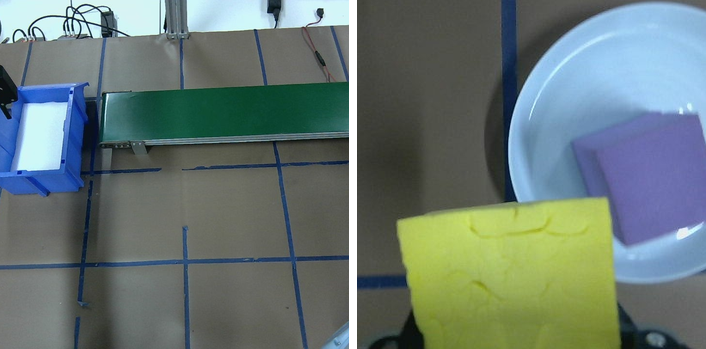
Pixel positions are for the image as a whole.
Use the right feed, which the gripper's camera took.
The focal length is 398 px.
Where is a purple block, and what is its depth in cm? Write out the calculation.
Location: (653, 175)
Edge pixels: (631, 119), (667, 233)
Apparent size = √((667 - 631)² + (233 - 119)²) = 120 px
Physical size ≈ 7.5 cm
Distance from the camera = focal length · physical size / apparent size = 398 · 7.5 / 120 = 24.9 cm
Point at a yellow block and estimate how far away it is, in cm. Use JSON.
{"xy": [512, 277], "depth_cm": 11.0}
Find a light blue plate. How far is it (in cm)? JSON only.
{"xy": [597, 88], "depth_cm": 26.7}
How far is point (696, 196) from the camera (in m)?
0.235
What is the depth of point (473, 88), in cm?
27.1
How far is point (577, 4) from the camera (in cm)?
26.3
